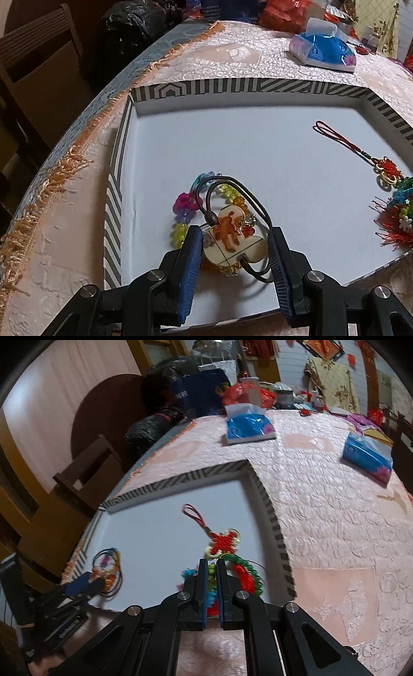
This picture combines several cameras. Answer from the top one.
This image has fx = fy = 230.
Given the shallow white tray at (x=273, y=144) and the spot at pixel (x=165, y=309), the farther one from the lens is the shallow white tray at (x=273, y=144).
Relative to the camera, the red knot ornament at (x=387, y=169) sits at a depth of 189 millimeters.
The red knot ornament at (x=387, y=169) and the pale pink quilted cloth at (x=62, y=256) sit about 318 millimeters from each other.
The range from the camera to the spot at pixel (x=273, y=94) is 262 millimeters.
